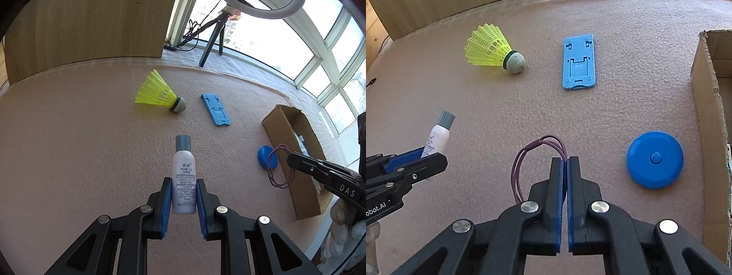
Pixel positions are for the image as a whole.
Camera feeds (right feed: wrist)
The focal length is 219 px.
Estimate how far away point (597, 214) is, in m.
0.073
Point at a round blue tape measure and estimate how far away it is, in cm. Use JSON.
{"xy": [654, 165], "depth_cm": 16.4}
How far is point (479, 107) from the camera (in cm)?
26.5
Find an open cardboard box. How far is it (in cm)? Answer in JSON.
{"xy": [707, 88], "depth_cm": 14.6}
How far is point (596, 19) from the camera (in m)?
0.287
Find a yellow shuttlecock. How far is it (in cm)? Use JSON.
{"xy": [494, 53], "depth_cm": 25.9}
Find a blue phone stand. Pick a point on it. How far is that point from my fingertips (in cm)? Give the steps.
Where the fingertips would meet: at (566, 167), depth ≈ 12.9 cm
Blue phone stand: at (580, 61), depth ≈ 24.8 cm
Forward = object depth - fingertip depth = 24.8 - 12.9 = 11.9 cm
Right of the fingertips ≈ 1.7 cm
Down from the fingertips ≈ -8.9 cm
Distance = √(forward² + right² + down²) = √(11.9² + 1.7² + (-8.9)²) = 15.0 cm
